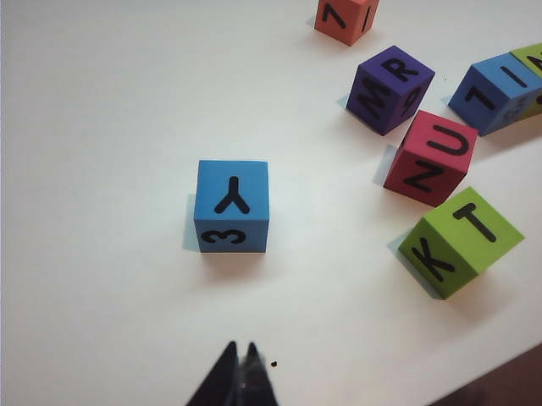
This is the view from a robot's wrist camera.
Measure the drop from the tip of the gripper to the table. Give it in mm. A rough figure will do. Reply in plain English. The fingertips are 169 millimetres off the table.
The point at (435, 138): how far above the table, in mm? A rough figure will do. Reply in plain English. The point at (435, 138) is 49 millimetres above the table.
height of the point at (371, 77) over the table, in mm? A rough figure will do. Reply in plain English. Measured up from the table, the point at (371, 77) is at 48 millimetres.
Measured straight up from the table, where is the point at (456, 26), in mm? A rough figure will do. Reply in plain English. The point at (456, 26) is 0 millimetres above the table.
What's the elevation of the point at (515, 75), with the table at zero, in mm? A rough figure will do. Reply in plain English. The point at (515, 75) is 49 millimetres above the table.
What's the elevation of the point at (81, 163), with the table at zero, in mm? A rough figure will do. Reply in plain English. Relative to the table, the height of the point at (81, 163) is 0 millimetres.
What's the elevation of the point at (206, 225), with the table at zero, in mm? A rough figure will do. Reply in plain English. Measured up from the table, the point at (206, 225) is at 43 millimetres.
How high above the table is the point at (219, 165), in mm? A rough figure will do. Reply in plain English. The point at (219, 165) is 50 millimetres above the table.
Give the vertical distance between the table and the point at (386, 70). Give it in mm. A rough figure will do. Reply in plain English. Measured up from the table, the point at (386, 70) is at 50 millimetres.
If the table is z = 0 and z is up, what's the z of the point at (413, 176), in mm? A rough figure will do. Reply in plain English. Measured up from the table, the point at (413, 176) is at 25 millimetres.
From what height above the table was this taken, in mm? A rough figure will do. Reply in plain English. The camera is 270 millimetres above the table.
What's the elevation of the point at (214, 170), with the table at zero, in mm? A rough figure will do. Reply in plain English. The point at (214, 170) is 50 millimetres above the table.
